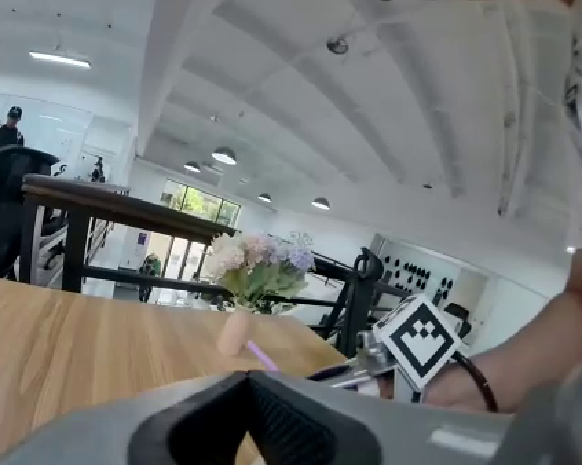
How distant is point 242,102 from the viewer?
4206 mm

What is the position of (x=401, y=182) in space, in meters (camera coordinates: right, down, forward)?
(3.157, -1.493, 5.918)

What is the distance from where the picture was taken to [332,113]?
4.118 metres

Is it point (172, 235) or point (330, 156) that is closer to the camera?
point (172, 235)

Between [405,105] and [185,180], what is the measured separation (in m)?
5.840

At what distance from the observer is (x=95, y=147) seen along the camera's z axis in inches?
134.12

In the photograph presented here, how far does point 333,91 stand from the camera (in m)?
3.516

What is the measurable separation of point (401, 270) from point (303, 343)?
738.2 cm

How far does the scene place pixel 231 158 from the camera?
4.083 meters

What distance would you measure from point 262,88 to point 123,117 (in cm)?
301.2

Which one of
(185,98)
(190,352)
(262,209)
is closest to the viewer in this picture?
(190,352)

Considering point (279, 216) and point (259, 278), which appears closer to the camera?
point (259, 278)

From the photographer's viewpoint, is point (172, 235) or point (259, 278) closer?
point (259, 278)

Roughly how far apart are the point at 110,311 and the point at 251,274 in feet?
1.164

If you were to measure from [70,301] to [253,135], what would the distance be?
19.414ft

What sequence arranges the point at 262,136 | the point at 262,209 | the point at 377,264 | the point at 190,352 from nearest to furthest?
the point at 190,352
the point at 377,264
the point at 262,136
the point at 262,209

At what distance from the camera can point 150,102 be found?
7.318ft

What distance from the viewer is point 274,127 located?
495.2 cm

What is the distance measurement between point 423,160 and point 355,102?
6.793ft

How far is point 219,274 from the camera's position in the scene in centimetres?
33.6

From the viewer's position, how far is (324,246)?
7004 millimetres

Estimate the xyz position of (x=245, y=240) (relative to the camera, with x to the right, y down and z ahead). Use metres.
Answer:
(-0.084, 0.013, 0.382)

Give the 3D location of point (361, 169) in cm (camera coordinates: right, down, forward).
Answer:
(204.1, -183.1, 612.3)
